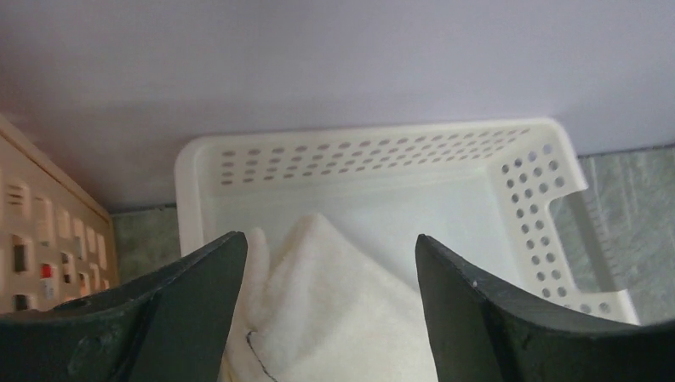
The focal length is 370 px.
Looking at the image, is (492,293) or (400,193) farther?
(400,193)

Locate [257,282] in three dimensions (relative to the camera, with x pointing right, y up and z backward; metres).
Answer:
(-0.049, -0.056, -0.225)

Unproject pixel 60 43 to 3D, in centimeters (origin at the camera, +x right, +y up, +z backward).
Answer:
(-9.4, 5.0, -12.7)

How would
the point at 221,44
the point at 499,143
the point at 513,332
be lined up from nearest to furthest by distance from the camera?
the point at 513,332, the point at 221,44, the point at 499,143

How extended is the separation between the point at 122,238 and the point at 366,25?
218mm

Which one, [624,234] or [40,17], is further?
[624,234]

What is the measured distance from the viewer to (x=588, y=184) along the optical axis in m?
0.41

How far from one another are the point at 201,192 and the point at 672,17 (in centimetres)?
28.0

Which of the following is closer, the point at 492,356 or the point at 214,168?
the point at 492,356

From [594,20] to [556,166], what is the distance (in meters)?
0.15

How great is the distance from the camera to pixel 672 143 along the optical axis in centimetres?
47.9

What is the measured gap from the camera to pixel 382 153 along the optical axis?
0.28 meters

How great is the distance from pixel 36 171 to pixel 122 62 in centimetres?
6.4

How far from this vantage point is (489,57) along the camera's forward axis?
0.622 feet

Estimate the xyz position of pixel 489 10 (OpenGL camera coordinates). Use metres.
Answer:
(0.064, 0.076, -0.154)

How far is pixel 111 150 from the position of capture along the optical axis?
0.20 m

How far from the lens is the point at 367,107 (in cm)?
21.6

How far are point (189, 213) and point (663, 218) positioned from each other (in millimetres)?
526

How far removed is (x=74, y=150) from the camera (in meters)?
0.19

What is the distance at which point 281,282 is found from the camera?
0.23 metres

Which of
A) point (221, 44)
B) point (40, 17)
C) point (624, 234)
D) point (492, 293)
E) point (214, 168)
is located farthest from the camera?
point (624, 234)

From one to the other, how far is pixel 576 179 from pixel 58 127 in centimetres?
34.0

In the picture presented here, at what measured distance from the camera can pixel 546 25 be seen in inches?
6.77
